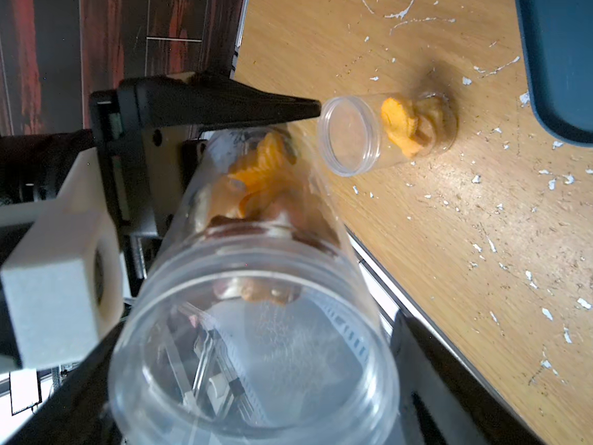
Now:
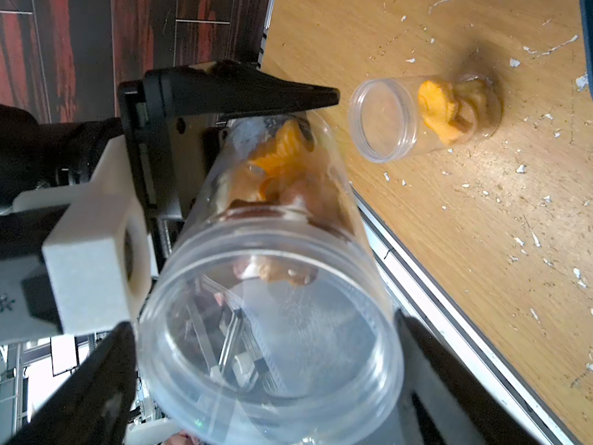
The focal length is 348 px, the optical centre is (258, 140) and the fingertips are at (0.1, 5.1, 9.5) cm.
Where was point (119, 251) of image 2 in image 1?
[89, 274]
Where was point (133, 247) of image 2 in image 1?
[103, 268]
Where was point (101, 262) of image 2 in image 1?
[68, 286]
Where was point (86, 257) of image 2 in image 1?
[50, 281]
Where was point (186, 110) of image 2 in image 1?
[163, 122]
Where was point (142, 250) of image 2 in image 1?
[114, 270]
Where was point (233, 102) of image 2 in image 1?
[212, 113]
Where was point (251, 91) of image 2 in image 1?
[231, 102]
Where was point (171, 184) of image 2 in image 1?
[146, 199]
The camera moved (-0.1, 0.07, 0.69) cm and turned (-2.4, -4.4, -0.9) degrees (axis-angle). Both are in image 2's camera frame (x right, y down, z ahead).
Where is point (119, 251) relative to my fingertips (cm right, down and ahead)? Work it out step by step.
Match in image 1: (89, 274)
Lens distortion: small
Corrected for the turn = (89, 274) rotated by (2.4, 4.4, 0.9) degrees = (121, 251)
Shift in x = 121 - 119 = 2 px, too small to triangulate
Estimated depth ≈ 9.5 cm
Right of the camera ≈ -3.8 cm
Down from the camera ≈ 2.8 cm
Offset = (right, down, depth) - fingertips = (-3.8, 2.8, 9.5) - (0.1, 5.1, 9.5) = (-3.9, -2.3, 0.0) cm
Between the fingers? no
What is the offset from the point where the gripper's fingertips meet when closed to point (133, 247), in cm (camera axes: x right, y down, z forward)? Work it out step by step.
Match in image 1: (103, 268)
Lens distortion: small
Corrected for the turn = (103, 268) rotated by (2.4, 4.4, 0.9) degrees = (134, 246)
Shift in x = 134 - 133 = 1 px, too small to triangulate
Estimated depth ≈ 10.7 cm
Right of the camera ≈ -3.9 cm
Down from the camera ≈ 3.1 cm
Offset = (right, down, depth) - fingertips = (-3.9, 3.1, 10.7) - (0.1, 5.1, 9.5) = (-4.0, -2.0, 1.2) cm
Between the fingers? no
